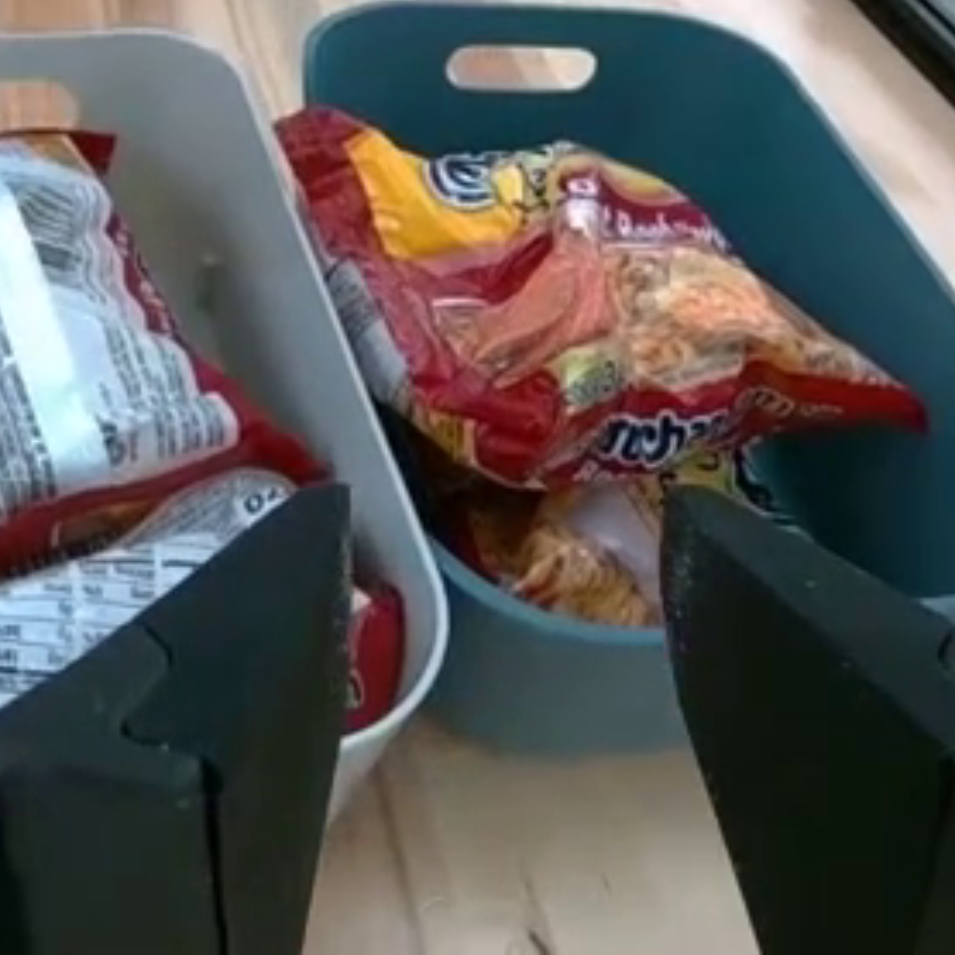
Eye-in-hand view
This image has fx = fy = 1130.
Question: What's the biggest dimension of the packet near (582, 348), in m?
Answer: 0.125 m.

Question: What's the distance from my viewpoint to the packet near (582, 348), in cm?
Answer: 20.3 cm.

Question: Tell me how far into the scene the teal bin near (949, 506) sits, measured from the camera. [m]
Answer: 0.267 m.

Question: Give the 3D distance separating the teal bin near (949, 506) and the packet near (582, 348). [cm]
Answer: 12.3 cm.

